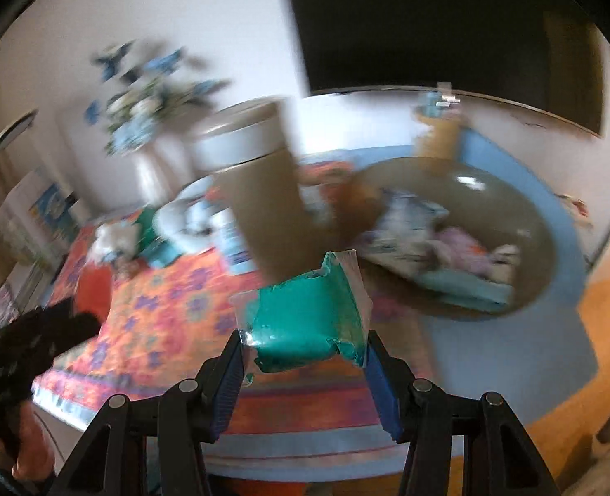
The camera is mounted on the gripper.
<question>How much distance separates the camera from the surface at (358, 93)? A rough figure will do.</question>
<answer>about 0.46 meters</answer>
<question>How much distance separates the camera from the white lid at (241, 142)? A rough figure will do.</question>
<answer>about 0.14 meters</answer>
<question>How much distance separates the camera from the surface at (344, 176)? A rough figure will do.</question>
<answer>about 0.45 meters</answer>
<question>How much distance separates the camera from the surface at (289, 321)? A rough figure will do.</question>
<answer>about 0.11 meters</answer>
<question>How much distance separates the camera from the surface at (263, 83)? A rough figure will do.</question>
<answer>about 0.44 meters</answer>
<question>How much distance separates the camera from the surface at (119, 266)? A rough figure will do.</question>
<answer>about 0.34 meters</answer>
